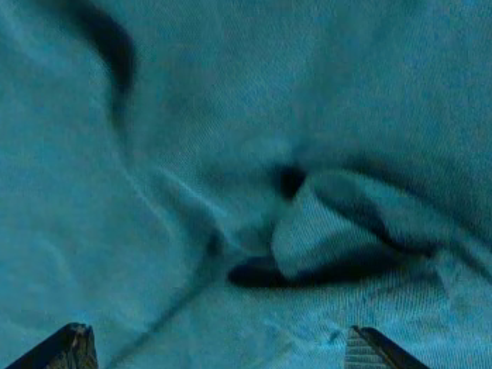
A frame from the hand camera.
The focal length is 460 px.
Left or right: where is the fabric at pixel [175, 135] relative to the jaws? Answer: left
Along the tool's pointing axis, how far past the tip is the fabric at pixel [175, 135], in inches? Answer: 3.4 in
